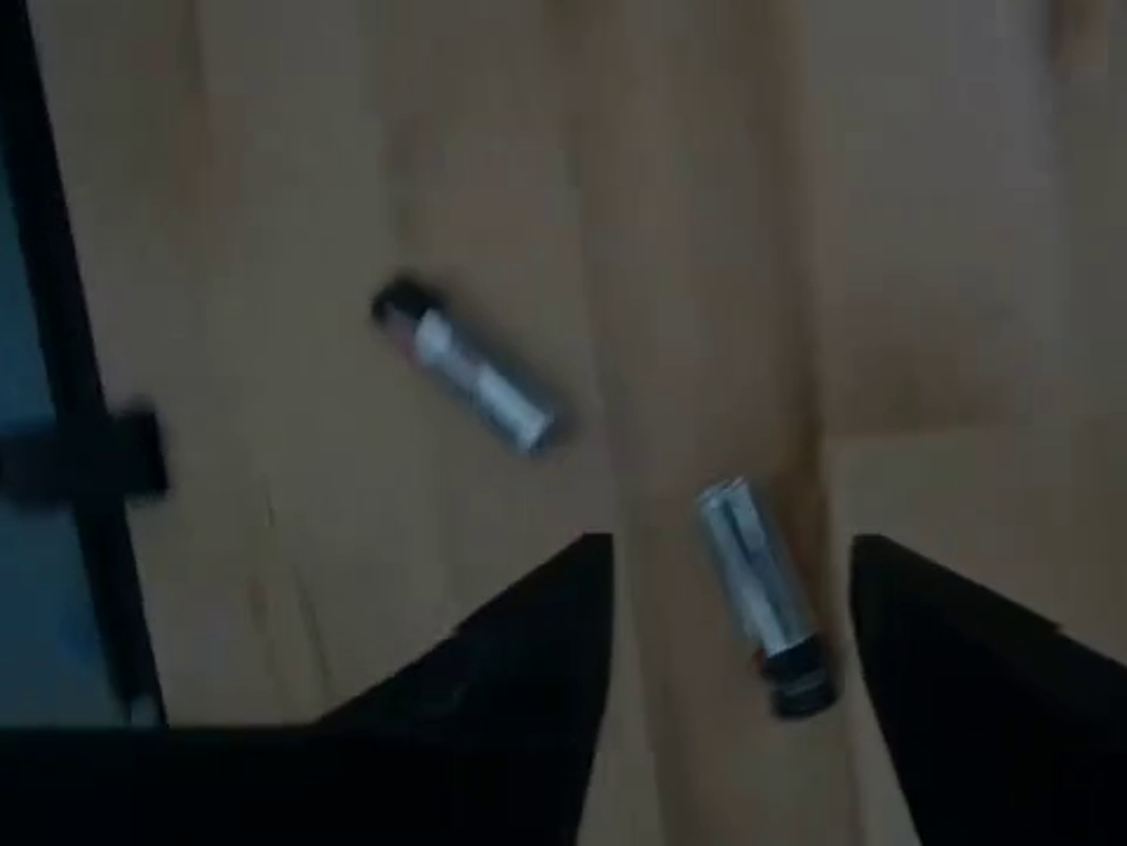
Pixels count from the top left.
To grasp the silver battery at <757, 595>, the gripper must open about 1.4 centimeters.
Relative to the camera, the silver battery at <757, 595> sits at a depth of 14.3 centimeters.
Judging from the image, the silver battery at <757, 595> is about 4.7 centimeters long.
